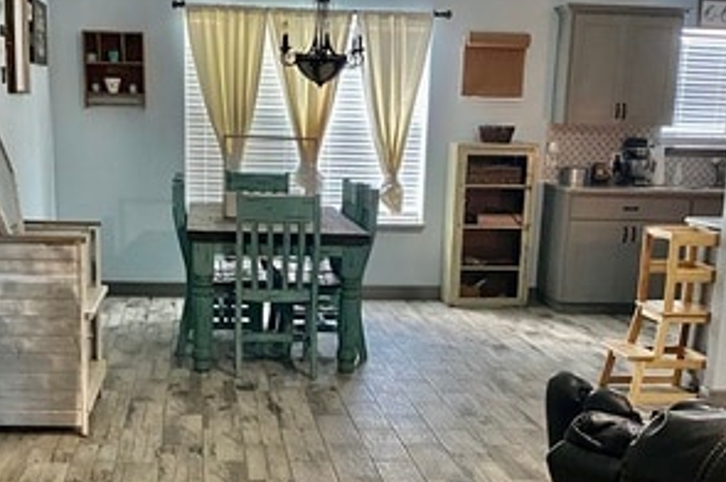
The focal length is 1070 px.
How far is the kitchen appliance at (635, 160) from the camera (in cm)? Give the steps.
Endpoints: (633, 136), (633, 184)
True span ≈ 37.1 cm
Span in pixels = 184 − 136 = 48 px
Distance from the camera = focal length × true span / span in pixels = 1070 × 37.1 / 48 = 827.0 cm
